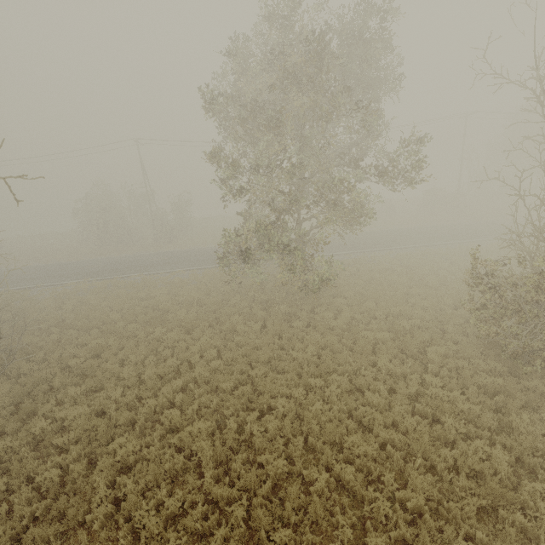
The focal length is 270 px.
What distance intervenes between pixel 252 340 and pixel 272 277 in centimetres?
672

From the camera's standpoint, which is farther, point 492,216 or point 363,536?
point 492,216

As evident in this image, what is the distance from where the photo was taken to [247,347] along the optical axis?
463 inches

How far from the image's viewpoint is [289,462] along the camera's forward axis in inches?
286

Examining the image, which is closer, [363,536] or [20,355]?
[363,536]

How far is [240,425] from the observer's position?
8.48 m

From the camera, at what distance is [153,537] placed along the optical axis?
5902mm

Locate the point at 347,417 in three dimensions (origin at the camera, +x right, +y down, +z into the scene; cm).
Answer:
(230, 449, 843)

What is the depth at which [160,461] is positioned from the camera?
7.56 metres

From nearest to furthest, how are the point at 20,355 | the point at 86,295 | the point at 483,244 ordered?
the point at 20,355 → the point at 86,295 → the point at 483,244

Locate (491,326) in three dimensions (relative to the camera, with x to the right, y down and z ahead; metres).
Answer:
(7.65, 1.89, 9.51)

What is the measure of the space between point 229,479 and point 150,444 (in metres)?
2.70

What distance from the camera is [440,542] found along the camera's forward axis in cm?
552

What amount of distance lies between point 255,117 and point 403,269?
1314 centimetres

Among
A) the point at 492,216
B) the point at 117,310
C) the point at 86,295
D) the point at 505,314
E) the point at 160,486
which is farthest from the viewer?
the point at 492,216

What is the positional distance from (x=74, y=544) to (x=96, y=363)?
6.44 m

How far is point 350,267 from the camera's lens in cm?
1916

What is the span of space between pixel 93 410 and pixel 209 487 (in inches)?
210

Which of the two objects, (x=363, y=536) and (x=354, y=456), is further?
(x=354, y=456)

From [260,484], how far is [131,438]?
13.0 feet

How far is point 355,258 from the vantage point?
2042 cm

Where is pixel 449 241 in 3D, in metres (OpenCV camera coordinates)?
(15.72, -2.77, 24.25)

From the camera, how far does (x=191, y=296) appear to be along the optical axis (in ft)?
55.1
